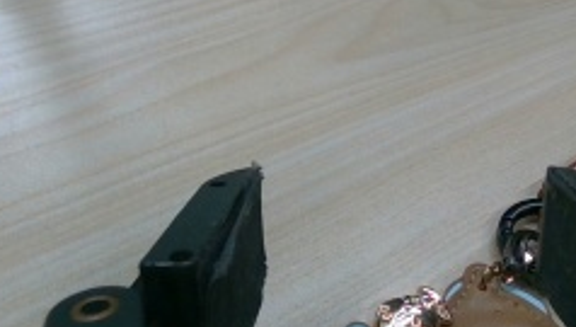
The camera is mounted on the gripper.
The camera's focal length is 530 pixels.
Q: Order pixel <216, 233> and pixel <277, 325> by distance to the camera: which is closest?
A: pixel <216, 233>
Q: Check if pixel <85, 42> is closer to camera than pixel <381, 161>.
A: no
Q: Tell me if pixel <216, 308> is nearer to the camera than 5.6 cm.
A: no
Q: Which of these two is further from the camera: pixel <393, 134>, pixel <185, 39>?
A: pixel <185, 39>
